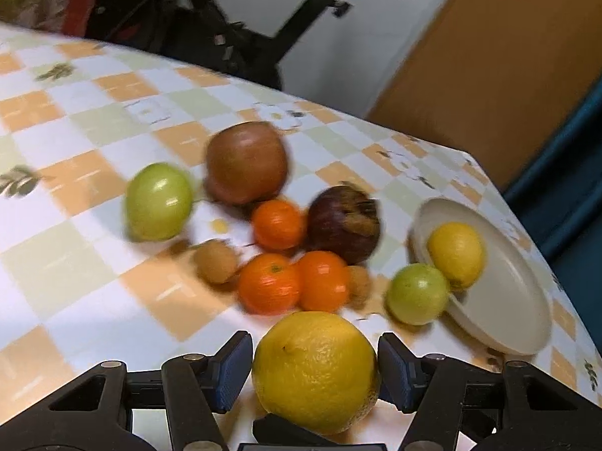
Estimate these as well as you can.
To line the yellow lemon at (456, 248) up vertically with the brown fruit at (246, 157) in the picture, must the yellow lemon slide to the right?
no

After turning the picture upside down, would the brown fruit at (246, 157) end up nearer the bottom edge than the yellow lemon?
yes

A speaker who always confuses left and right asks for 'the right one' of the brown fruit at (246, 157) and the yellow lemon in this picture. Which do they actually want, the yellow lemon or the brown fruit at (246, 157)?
the brown fruit

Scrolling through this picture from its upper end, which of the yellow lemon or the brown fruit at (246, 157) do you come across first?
the brown fruit

